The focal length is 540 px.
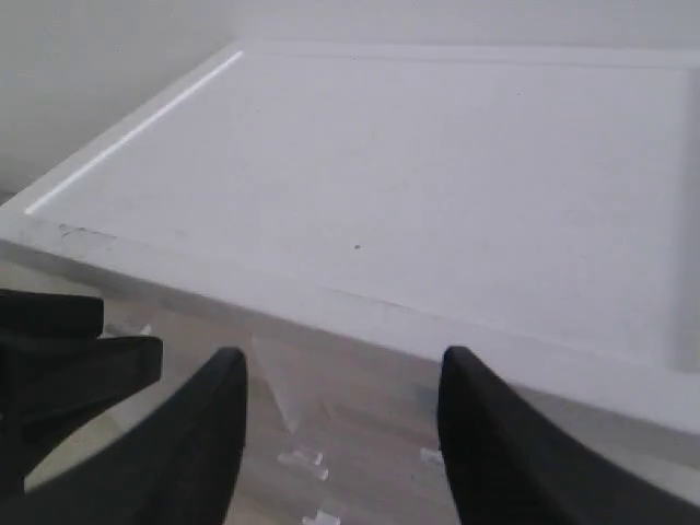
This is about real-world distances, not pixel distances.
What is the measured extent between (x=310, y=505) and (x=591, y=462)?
0.354 m

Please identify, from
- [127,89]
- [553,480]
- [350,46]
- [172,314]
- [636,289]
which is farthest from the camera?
[127,89]

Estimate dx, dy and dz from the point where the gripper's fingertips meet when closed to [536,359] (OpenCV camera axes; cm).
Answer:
(6.0, 0.6, 5.1)

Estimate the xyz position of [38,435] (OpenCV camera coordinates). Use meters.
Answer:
(-0.110, 0.069, 0.193)

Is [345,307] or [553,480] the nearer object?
[553,480]

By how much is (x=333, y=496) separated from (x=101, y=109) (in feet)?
1.586

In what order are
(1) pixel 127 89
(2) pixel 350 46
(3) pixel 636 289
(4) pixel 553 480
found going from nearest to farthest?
(4) pixel 553 480
(3) pixel 636 289
(2) pixel 350 46
(1) pixel 127 89

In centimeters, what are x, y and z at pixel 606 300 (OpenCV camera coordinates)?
(8.9, 2.1, 18.7)

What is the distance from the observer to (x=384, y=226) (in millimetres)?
233

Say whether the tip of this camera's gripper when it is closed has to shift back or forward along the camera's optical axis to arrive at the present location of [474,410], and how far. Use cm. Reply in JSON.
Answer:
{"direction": "back", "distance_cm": 2.5}

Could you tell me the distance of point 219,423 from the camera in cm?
9.5

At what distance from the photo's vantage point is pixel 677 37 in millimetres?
312

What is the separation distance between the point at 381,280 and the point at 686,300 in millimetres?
104

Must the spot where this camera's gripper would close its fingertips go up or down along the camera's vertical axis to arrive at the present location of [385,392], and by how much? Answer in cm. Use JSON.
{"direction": "down", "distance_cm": 4.0}

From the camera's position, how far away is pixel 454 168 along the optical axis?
0.256 meters

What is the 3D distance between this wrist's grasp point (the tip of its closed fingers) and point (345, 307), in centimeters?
8.2

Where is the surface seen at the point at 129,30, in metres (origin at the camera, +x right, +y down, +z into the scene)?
(-0.205, -0.198, 0.511)

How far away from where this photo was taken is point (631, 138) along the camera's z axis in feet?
0.835

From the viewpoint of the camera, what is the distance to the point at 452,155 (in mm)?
266

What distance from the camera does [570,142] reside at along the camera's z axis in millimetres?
258

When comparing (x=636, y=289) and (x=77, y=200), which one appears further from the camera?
(x=77, y=200)

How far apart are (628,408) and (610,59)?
0.753 ft

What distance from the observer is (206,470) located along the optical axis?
8.9 cm

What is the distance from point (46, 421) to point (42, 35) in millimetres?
515

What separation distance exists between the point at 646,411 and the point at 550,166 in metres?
0.123

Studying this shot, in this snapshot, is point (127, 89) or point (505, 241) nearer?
point (505, 241)

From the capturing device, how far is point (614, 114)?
0.272 m
